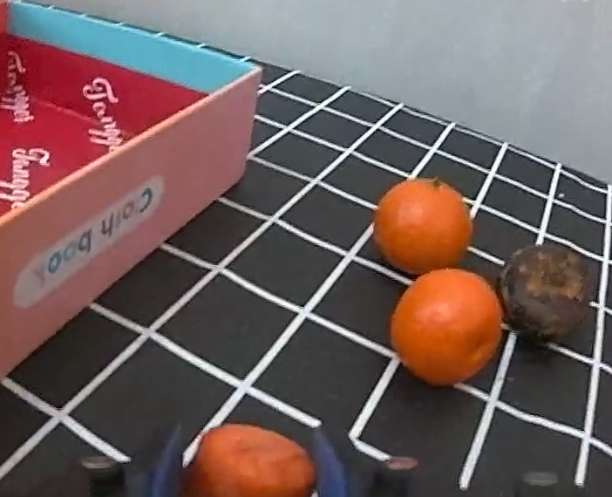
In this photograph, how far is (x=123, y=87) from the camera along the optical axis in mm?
324

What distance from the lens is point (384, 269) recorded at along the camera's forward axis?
11.15 inches

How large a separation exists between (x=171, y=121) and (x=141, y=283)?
63 millimetres

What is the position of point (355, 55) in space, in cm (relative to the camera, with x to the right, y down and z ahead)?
(3.9, -14.8, 48.4)

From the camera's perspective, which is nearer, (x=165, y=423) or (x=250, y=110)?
(x=165, y=423)

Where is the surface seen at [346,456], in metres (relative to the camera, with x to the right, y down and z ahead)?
(0.007, 0.036, 0.109)

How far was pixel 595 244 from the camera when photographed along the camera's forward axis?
0.343m

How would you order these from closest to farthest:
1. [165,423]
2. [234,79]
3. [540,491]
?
[540,491]
[165,423]
[234,79]

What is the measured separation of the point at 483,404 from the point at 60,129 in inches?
9.90

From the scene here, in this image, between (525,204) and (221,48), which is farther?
(221,48)

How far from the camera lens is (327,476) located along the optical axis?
0.111 metres

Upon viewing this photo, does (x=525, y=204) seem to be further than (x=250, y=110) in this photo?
Yes

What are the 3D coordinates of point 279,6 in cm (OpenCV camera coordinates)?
(-1.9, -19.2, 49.0)

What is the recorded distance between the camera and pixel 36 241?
180 millimetres

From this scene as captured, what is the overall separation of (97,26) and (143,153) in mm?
138

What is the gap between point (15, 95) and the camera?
352mm

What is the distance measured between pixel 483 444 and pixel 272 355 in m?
0.081

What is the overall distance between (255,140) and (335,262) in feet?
0.371

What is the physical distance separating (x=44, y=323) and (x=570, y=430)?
0.631 feet

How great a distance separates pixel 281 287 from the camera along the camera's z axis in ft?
0.852

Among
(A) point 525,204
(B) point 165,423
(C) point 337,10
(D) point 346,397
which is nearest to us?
(B) point 165,423

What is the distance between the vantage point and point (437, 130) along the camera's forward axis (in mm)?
423

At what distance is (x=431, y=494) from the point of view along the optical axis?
84 mm
